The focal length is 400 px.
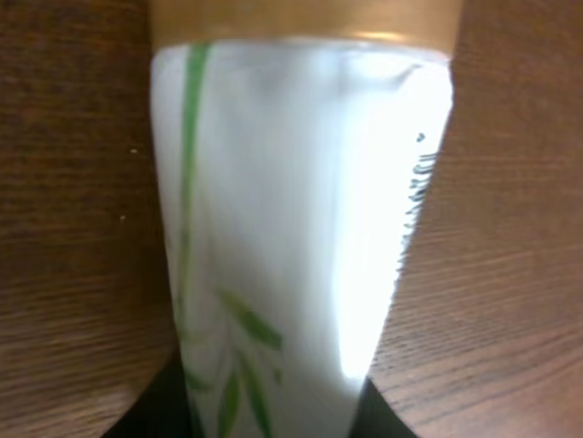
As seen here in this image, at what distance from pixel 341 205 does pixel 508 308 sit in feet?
0.455

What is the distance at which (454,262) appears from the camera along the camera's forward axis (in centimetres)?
14.6

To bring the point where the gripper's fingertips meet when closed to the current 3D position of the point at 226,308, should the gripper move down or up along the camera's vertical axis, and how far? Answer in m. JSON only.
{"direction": "up", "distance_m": 0.019}

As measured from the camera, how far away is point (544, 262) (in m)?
0.178

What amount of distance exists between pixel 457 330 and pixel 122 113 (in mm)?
140

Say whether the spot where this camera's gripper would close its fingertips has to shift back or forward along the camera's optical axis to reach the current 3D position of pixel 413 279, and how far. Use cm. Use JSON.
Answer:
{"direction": "forward", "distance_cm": 4.1}

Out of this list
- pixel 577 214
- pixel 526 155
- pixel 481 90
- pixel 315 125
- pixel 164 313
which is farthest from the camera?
pixel 577 214

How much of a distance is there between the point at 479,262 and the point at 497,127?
1.93 inches

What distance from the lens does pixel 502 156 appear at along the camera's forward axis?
14.7 cm

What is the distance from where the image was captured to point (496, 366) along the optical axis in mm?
176

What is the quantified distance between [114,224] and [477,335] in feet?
0.478

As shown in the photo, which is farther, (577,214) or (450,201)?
(577,214)

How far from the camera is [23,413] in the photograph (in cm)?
7.9

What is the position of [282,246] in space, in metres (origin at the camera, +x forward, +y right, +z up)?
(0.065, -0.002, -0.004)

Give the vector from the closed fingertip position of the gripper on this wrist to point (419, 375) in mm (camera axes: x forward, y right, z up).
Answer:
(54, 55, -23)

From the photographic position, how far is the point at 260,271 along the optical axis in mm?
66

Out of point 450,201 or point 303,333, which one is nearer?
point 303,333

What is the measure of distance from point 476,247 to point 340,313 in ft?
0.338

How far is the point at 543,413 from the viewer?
209 millimetres

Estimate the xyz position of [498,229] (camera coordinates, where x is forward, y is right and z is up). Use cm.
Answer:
(15.5, 7.8, -0.4)

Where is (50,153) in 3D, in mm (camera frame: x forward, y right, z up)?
(72, -47, 13)

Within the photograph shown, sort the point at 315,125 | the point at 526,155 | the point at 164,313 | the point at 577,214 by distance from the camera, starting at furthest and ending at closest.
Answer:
the point at 577,214
the point at 526,155
the point at 164,313
the point at 315,125

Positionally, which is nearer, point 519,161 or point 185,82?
point 185,82

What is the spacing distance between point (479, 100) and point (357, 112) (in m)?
0.089

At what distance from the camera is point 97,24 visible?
72mm

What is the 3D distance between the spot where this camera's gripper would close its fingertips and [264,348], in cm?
3.1

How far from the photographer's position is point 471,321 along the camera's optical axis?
159 millimetres
